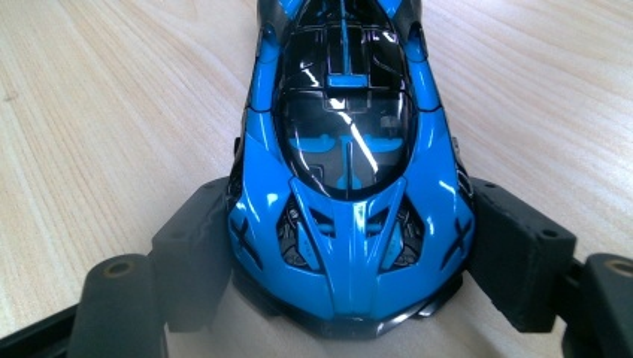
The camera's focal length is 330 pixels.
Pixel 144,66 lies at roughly 14.9 centimeters from the camera.
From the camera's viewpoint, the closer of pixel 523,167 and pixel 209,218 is pixel 209,218.
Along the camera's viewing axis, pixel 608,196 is 11.2 centimeters out.
